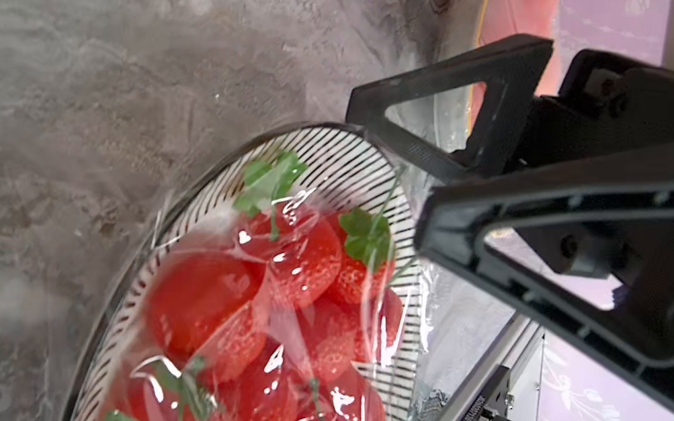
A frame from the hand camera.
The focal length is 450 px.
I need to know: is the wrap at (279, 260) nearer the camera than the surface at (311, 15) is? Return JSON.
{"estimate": true}
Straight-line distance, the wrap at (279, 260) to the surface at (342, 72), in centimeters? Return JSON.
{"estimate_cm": 12.0}
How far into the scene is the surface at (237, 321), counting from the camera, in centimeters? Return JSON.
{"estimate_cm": 13.8}
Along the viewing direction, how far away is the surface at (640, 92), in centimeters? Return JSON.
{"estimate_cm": 16.9}
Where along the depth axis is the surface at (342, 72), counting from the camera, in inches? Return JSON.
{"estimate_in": 9.5}
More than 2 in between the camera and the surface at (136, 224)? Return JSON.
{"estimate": true}
